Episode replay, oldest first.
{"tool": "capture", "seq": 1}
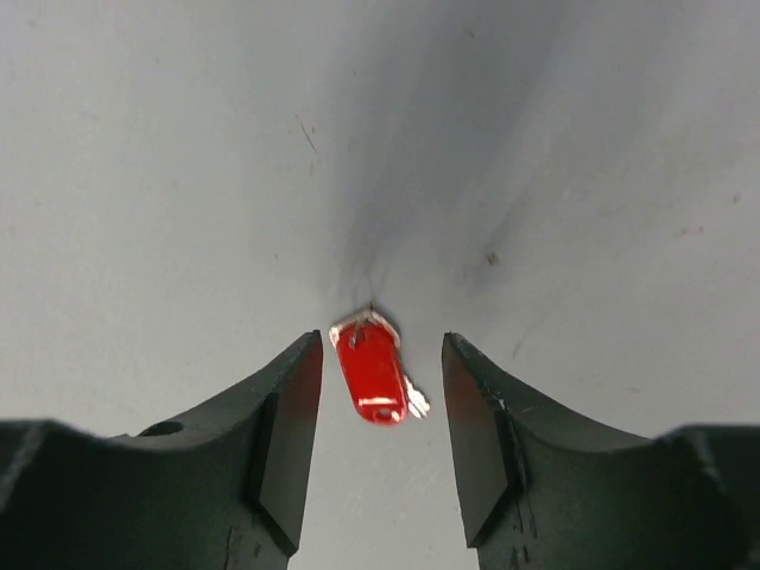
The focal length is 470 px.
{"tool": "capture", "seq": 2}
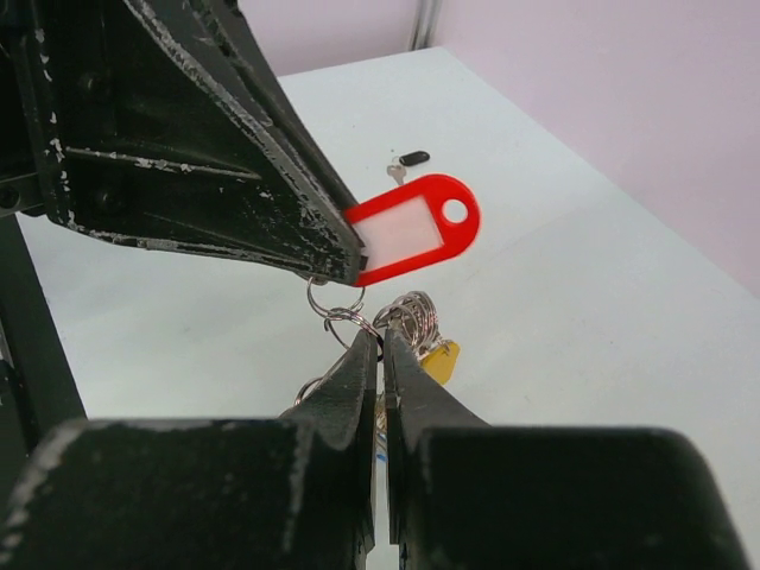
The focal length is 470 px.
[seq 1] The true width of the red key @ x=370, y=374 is 0.02 meters.
